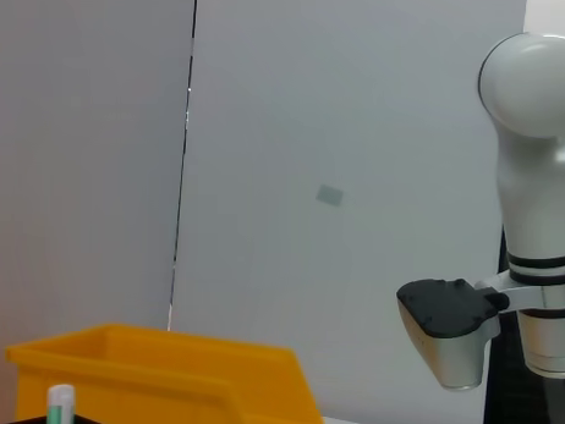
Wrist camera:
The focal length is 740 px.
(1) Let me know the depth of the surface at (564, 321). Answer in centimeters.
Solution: The depth is 50.9cm.
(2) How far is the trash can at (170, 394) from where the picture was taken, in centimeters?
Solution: I'd say 52.3cm.
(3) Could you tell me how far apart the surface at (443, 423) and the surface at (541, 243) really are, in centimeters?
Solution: Straight line: 41.1cm.
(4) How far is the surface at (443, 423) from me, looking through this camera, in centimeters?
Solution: Close to 85.0cm.
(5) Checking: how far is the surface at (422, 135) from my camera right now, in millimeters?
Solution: The camera is 864mm from the surface at (422, 135).
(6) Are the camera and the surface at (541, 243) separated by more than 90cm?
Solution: No.
